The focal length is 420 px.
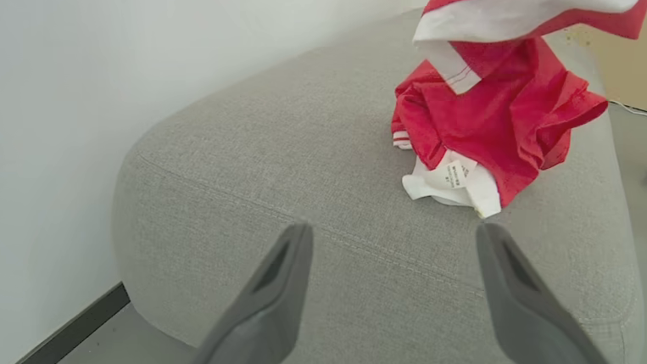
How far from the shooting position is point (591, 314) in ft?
0.903

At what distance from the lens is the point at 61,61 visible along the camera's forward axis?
1.454 ft

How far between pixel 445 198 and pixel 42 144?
1.335ft

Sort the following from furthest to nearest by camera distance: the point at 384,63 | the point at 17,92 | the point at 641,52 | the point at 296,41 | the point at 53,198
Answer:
the point at 641,52, the point at 296,41, the point at 384,63, the point at 53,198, the point at 17,92

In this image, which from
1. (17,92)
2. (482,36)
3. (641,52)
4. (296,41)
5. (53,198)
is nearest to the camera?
(482,36)

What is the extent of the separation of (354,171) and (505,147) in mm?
131

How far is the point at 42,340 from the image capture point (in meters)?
0.549

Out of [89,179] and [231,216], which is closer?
[231,216]

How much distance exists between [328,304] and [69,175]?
340mm

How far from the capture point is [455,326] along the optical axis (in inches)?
11.83

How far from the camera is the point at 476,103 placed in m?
0.300

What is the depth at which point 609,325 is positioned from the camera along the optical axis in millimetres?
273

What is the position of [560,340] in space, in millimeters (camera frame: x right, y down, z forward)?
(39, 26, 62)

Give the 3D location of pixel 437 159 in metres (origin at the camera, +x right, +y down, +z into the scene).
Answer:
(0.091, -0.019, 0.320)

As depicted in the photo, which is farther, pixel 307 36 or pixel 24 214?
pixel 307 36

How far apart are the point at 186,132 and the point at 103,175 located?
0.586 feet

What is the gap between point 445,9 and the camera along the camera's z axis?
24.8cm

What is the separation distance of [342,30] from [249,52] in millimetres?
309

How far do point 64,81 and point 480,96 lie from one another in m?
0.408

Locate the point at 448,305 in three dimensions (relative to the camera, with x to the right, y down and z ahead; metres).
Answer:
(0.094, 0.093, 0.302)

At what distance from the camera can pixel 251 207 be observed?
0.366 meters

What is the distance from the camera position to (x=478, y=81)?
292mm
